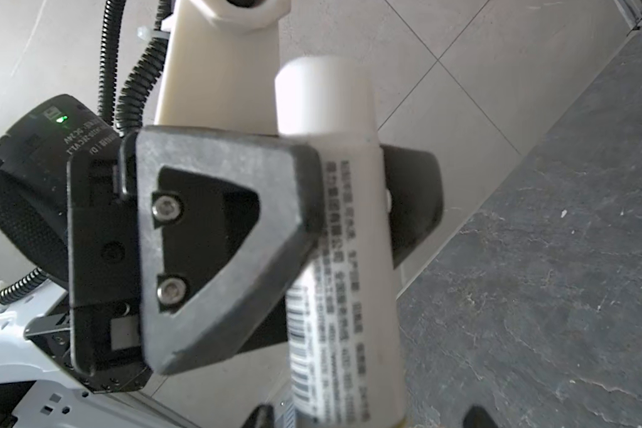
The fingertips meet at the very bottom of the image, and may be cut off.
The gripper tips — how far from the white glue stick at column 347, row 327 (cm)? 2.5cm
